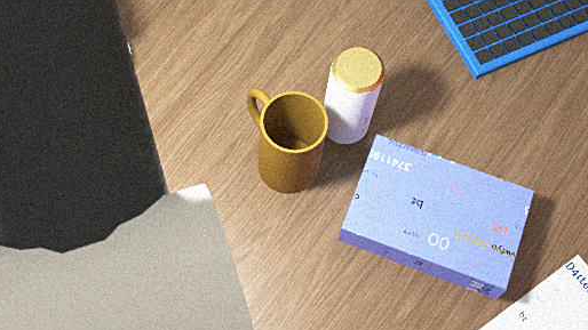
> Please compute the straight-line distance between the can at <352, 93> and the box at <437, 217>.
The distance is about 0.162 meters.
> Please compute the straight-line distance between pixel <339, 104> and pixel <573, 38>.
The distance is about 0.334 meters.
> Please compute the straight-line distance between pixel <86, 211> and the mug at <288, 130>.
The distance is about 0.745 meters.
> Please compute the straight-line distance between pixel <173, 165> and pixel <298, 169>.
The distance is about 0.152 meters.
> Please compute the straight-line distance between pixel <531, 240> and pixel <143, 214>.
The distance is about 0.790 meters.
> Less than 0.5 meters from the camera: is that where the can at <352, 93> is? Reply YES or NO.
NO.
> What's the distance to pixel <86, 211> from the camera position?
About 0.237 meters.
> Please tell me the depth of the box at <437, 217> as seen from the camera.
Approximately 0.935 meters.
